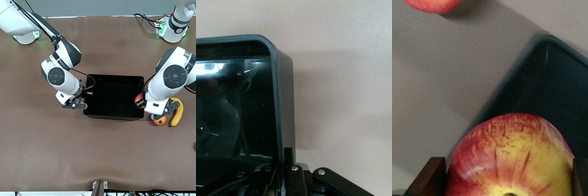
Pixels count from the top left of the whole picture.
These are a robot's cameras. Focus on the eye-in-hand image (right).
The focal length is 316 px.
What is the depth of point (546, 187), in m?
0.141
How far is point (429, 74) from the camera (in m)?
0.386
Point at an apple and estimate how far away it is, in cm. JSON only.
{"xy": [507, 186], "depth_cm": 14.0}
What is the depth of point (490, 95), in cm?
38.7
